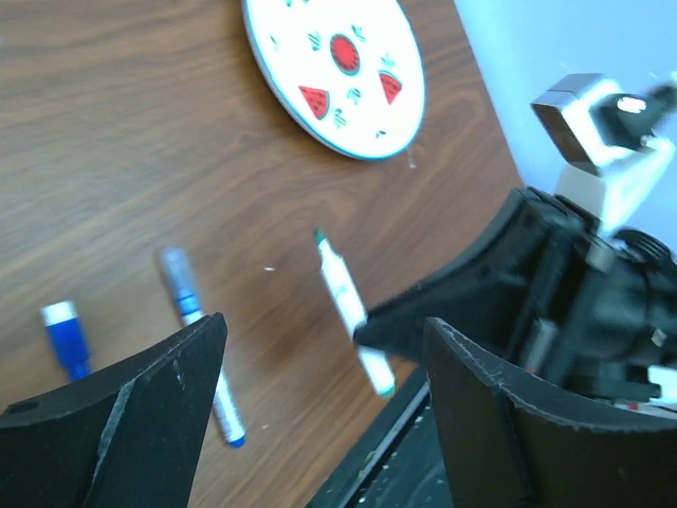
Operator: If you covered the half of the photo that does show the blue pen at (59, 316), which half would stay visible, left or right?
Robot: Right.
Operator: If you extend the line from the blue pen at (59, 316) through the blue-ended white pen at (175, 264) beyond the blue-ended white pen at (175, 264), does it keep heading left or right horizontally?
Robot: Right.
